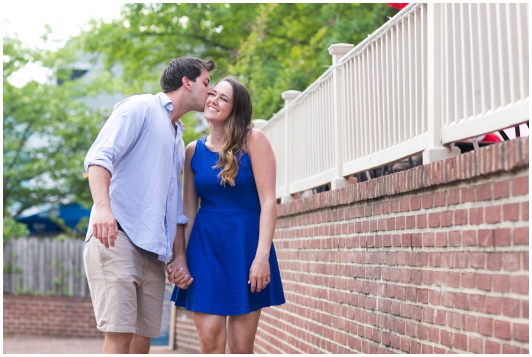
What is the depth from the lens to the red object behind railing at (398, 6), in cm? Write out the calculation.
Edge pixels: (384, 3), (409, 3)
Actual size across the view ~ 24.4 cm
Size in pixels = 409 - 384 = 25 px
Focal length ~ 590 px
Distance = focal length * actual size / size in pixels = 590 * 24.4 / 25 = 575.8 cm
